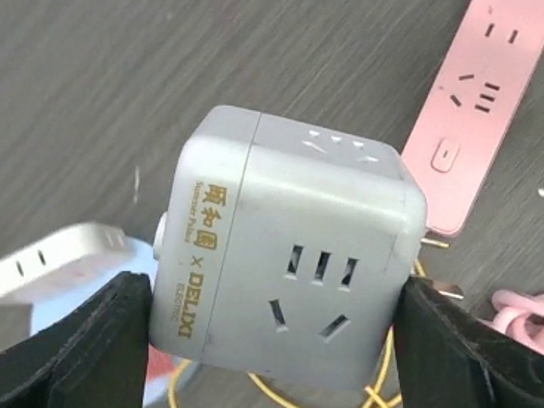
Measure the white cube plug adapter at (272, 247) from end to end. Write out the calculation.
Physical span ≈ 5.7 cm
Opposite edges: (160, 219), (405, 282)
Span in the image = sqrt((405 - 160)^2 + (282 - 219)^2) = 253 px
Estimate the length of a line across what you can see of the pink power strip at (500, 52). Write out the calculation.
Physical span ≈ 4.3 cm
Opposite edges: (458, 33), (533, 67)
Span in the image = sqrt((533 - 458)^2 + (67 - 33)^2) = 82 px
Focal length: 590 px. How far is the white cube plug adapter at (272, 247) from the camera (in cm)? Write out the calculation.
Distance from the camera = focal length * physical span / span in the image = 590 * 5.7 / 253 = 13.3 cm
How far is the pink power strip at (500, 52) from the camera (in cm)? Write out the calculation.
Distance from the camera = focal length * physical span / span in the image = 590 * 4.3 / 82 = 30.9 cm
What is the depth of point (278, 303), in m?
0.132
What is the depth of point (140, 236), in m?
0.363
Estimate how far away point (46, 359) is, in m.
0.088
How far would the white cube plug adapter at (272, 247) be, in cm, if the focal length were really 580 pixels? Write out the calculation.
Distance from the camera = focal length * physical span / span in the image = 580 * 5.7 / 253 = 13.1 cm
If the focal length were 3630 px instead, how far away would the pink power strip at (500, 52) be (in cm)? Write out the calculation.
Distance from the camera = focal length * physical span / span in the image = 3630 * 4.3 / 82 = 190.4 cm
